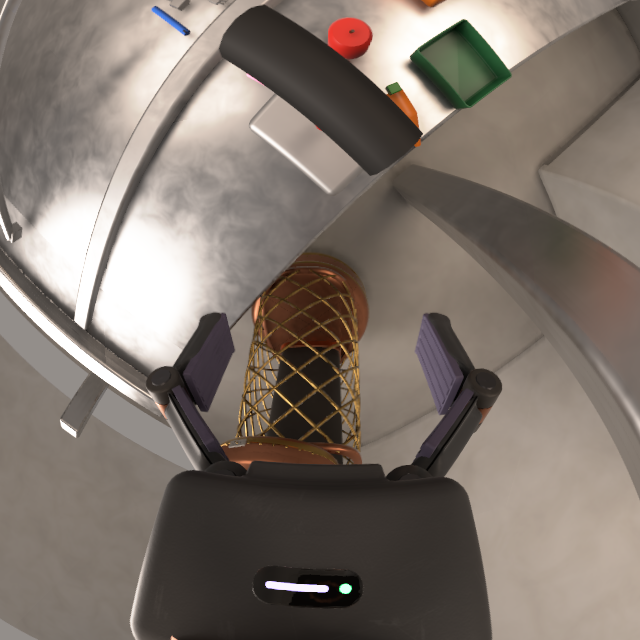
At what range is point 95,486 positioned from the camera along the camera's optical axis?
1928 mm

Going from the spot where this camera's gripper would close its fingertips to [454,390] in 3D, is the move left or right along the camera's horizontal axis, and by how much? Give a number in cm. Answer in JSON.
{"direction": "right", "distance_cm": 5.0}

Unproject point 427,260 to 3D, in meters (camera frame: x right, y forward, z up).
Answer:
(0.527, 1.254, 0.291)

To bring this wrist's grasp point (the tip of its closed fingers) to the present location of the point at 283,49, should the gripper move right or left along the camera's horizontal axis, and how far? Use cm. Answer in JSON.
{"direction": "left", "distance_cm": 1.7}

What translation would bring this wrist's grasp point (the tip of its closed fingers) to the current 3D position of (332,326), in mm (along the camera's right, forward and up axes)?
(55, 1118, -24)

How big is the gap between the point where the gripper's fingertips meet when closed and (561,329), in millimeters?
296

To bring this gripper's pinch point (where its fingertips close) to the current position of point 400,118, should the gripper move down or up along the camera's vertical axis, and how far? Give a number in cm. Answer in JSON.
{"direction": "up", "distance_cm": 9.4}

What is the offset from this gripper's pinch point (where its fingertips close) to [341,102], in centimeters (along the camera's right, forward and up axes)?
(0.7, -4.8, 9.6)

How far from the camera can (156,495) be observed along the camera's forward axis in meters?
2.424

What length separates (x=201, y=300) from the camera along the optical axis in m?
0.595

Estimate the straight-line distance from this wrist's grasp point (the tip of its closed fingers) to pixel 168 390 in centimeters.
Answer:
7.8

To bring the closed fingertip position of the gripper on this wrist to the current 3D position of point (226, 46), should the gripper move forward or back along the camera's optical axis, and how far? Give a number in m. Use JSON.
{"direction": "back", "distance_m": 0.063}

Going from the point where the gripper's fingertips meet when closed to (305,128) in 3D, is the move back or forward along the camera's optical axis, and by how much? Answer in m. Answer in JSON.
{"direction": "forward", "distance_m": 0.150}

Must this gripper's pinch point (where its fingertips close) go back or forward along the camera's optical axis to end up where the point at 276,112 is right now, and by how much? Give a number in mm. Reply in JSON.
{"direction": "forward", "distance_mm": 137}

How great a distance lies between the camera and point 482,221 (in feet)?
1.421

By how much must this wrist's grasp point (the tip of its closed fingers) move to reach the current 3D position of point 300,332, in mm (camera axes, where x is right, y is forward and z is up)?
(-93, 1144, -53)

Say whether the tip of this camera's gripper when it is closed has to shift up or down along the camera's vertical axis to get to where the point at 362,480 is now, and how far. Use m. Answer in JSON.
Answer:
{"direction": "down", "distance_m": 0.030}

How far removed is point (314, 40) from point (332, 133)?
4.7cm

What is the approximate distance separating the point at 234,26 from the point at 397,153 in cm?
9.5

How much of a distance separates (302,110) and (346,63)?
0.101 feet
